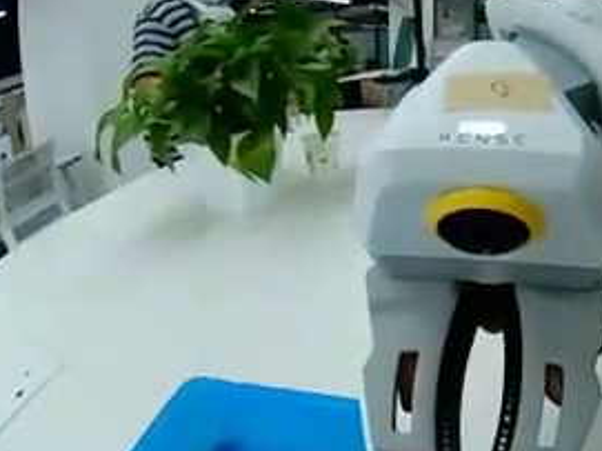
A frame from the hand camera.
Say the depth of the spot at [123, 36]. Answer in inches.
116.0 inches
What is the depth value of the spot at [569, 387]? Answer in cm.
11.9 centimetres
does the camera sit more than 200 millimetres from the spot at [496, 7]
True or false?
false
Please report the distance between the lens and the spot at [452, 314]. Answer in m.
0.146 metres
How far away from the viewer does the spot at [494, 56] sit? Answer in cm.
11.0 centimetres
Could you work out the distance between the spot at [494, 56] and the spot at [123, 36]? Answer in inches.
134.0 inches
